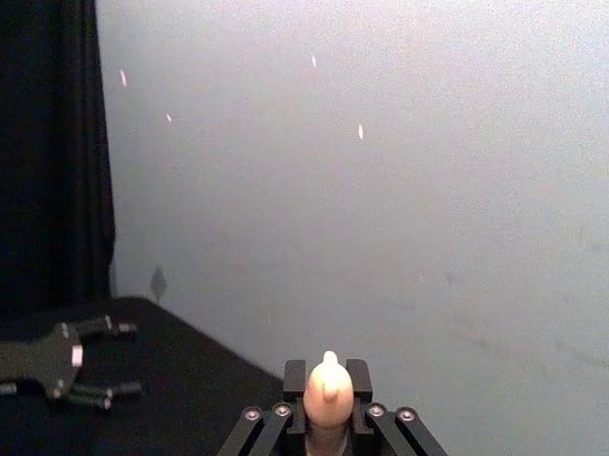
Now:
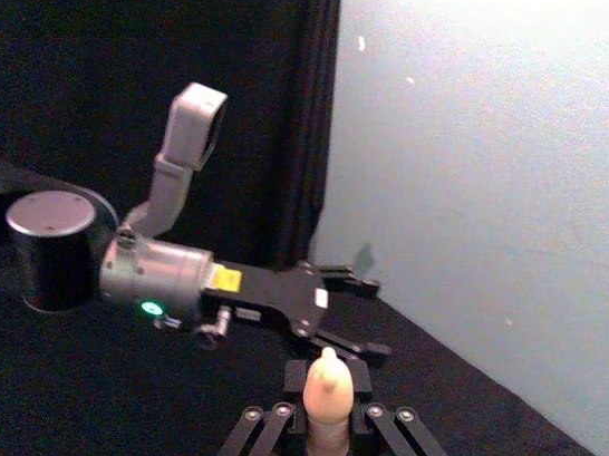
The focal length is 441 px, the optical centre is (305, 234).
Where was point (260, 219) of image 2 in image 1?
[49, 256]
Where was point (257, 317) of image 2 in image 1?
[13, 389]
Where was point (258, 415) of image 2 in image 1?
on the gripper
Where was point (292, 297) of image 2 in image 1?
[47, 361]
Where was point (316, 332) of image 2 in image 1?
[72, 389]
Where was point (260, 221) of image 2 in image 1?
[50, 258]
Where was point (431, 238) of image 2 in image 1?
[206, 258]
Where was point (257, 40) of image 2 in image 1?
[8, 75]
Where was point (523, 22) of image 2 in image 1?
[241, 78]
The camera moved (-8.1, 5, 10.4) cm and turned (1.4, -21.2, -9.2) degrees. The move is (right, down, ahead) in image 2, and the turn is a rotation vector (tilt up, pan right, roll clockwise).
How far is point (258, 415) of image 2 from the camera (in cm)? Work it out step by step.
Match in image 1: it moves with the camera, so can't triangulate
Depth ≈ 13.0 cm
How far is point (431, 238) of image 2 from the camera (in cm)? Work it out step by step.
Match in image 1: (206, 258)
Lens distortion: small
Without the rotation = (206, 258) rotated by (-1.4, 21.2, 9.2) degrees = (367, 266)
Shift in x = 367 − 431 = -64 px
Pixels from centre = 367 − 305 = 62 px
Depth = (focal length × move right − pixels from centre × move ahead) ÷ shift = (441 × (-8.1) − 62 × 10.4) ÷ (-64) = (-3572.1 − 644.8) ÷ (-64) = -4216.9 ÷ (-64) = 65.9 cm
